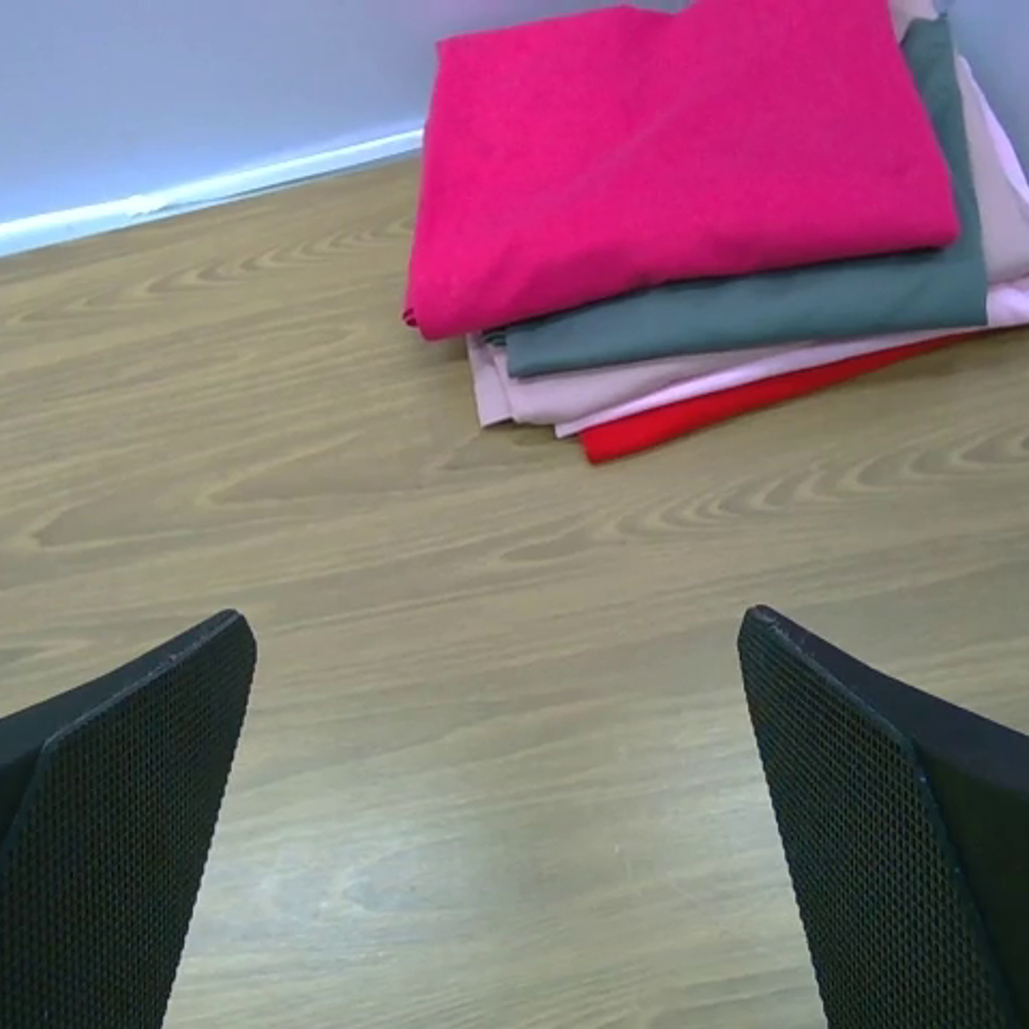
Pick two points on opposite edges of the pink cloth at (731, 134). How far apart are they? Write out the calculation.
Physical size ≈ 23.9 cm
Endpoints: (422, 192), (917, 100)
Size in pixels = √((917 - 422)² + (192 - 100)²) = 503 px
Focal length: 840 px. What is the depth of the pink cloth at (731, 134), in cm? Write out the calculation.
Depth = focal length · physical size / size in pixels = 840 · 23.9 / 503 = 39.9 cm
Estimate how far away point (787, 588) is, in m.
0.386
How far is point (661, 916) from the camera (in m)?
0.336
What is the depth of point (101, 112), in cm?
53.9
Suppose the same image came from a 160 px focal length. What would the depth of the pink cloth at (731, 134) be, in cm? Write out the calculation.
Depth = focal length · physical size / size in pixels = 160 · 23.9 / 503 = 7.6 cm
